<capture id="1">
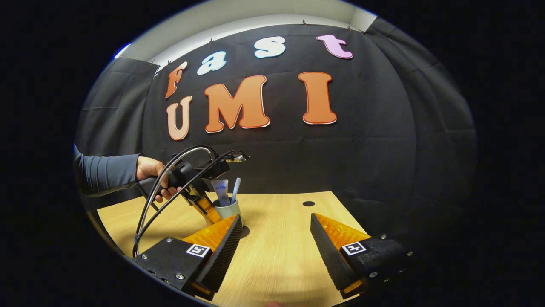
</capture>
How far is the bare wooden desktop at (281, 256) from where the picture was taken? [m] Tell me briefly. The camera sees the bare wooden desktop at (281, 256) at a depth of 0.230 m.
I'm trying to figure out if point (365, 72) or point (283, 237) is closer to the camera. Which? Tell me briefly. Comparing point (365, 72) and point (283, 237), the smaller distance from the camera belongs to point (283, 237).
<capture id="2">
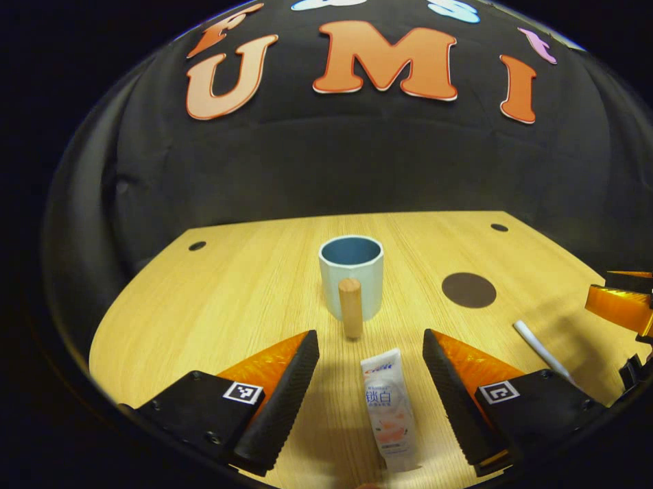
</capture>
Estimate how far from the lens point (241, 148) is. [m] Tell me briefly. Point (241, 148) appears at a camera distance of 0.471 m.
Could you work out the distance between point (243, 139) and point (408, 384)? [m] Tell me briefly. A straight line from point (243, 139) to point (408, 384) would be 0.606 m long.
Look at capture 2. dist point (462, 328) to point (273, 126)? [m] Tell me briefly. The 3D distance between point (462, 328) and point (273, 126) comes to 0.568 m.
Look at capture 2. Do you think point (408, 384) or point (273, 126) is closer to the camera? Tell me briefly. Of point (408, 384) and point (273, 126), the camera is closer to point (408, 384).
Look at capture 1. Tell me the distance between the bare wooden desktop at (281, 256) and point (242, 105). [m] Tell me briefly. The bare wooden desktop at (281, 256) and point (242, 105) are 0.696 m apart.
